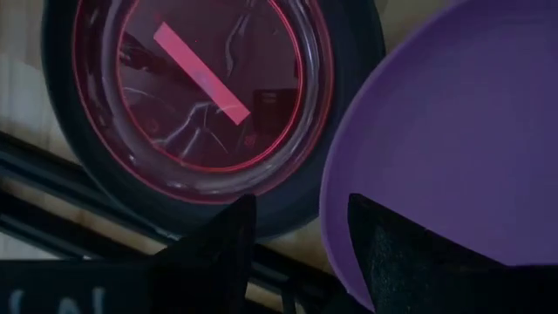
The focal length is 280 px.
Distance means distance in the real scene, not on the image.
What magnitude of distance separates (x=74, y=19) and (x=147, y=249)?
0.169 metres

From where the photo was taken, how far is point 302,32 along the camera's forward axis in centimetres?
15.6

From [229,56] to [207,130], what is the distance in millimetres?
49

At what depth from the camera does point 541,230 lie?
0.559 ft

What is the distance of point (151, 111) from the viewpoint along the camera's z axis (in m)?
0.188

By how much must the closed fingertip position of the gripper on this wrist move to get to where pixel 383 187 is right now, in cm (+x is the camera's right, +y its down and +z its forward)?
(4.8, -0.3, 5.1)

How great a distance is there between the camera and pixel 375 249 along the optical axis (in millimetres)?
83

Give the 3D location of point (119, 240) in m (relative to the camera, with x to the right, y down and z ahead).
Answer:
(-0.133, 0.066, 0.231)

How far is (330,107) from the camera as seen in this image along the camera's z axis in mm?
165

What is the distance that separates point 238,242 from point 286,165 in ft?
0.352

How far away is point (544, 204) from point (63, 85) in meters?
0.306

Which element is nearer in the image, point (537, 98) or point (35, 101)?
point (537, 98)

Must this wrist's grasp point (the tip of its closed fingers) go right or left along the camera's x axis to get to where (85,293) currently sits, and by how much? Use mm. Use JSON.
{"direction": "left", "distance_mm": 34}

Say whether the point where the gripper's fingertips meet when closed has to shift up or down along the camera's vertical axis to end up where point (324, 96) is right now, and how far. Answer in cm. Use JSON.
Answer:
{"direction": "up", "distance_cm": 5.6}

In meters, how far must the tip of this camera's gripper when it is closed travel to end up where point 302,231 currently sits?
0.104

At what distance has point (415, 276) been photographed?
0.210 feet

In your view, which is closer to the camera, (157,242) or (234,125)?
(234,125)

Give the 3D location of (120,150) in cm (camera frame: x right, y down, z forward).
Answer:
(-11.2, -0.7, 19.7)

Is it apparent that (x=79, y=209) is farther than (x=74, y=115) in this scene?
Yes

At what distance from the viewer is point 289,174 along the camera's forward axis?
0.182 m

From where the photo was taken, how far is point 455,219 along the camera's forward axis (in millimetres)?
174

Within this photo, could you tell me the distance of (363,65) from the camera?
14.9 centimetres

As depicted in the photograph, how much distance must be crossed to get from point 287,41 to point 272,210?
0.105 metres

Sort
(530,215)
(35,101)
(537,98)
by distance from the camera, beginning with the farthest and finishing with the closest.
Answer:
(35,101) → (530,215) → (537,98)

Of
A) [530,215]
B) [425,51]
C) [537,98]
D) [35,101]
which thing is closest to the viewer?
[425,51]

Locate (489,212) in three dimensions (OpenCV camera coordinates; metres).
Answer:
(0.127, 0.032, 0.171)

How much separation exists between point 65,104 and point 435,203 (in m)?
0.245
